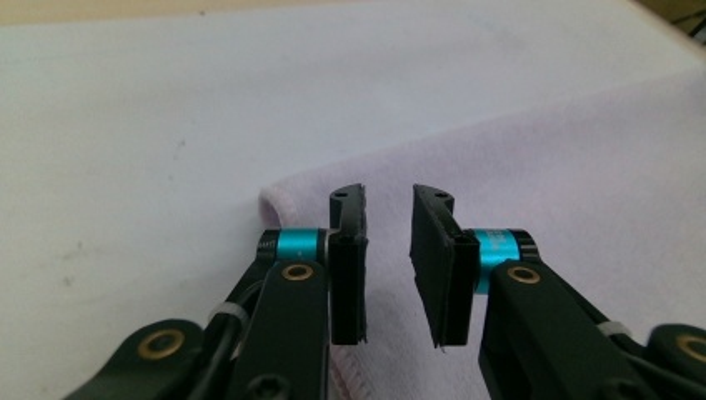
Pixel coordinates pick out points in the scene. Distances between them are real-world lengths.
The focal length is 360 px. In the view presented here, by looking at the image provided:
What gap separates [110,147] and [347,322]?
0.119 metres

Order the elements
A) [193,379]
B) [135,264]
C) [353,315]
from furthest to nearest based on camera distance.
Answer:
[135,264] > [353,315] > [193,379]

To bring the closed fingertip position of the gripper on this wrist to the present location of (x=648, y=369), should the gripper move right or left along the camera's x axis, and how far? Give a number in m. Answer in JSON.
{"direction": "right", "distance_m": 0.034}

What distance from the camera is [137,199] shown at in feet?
0.421

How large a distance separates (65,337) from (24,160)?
0.227 ft

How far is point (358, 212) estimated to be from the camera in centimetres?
8.7

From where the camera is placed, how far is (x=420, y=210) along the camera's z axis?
0.317ft

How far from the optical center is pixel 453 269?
7.6 centimetres

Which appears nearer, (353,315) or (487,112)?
(353,315)

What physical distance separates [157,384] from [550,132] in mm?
214

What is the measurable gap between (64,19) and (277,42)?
0.331 ft

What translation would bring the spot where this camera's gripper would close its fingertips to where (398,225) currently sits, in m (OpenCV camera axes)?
(0.008, 0.002, 0.026)

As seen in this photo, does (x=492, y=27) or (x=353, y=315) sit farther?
(x=492, y=27)

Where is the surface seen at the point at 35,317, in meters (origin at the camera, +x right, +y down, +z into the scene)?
(-0.090, 0.033, 0.101)

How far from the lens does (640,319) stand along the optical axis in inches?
5.58

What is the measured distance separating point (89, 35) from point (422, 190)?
0.579 ft

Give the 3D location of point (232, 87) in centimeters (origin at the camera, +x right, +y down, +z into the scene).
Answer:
(-5.7, -5.3, 17.1)

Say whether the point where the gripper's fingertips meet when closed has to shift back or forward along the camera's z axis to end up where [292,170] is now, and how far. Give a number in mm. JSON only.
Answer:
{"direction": "forward", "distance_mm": 36}

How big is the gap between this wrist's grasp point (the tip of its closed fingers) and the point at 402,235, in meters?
0.025

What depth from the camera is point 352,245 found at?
75 mm

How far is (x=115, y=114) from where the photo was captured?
14.7 centimetres

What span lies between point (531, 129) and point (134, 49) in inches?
8.15

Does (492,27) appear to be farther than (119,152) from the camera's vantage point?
Yes

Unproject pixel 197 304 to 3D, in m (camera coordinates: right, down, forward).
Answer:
(-0.049, 0.033, 0.113)

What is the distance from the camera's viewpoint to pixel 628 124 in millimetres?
228

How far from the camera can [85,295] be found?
10.7 cm

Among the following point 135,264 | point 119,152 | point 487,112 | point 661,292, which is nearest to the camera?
point 135,264
